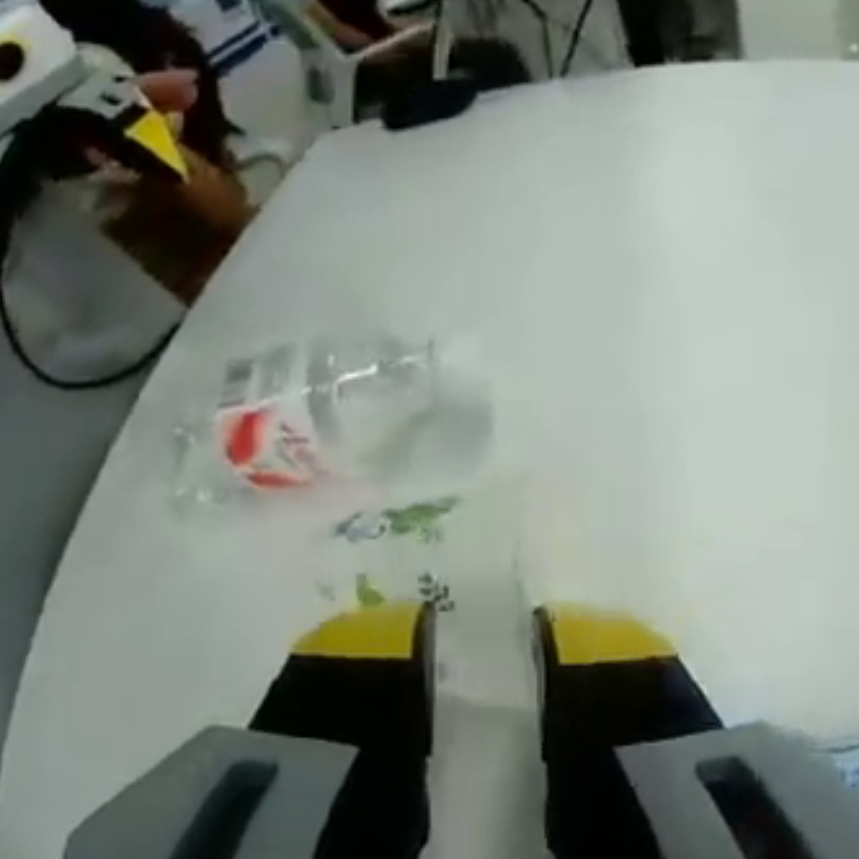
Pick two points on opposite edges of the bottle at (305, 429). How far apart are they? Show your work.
Actual size ≈ 6.2 cm
Edge pixels: (293, 343), (313, 486)
Size in pixels = √((313 - 293)² + (486 - 343)²) = 144 px
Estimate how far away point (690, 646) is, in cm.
15.1
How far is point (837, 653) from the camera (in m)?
0.130
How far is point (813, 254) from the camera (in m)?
0.245
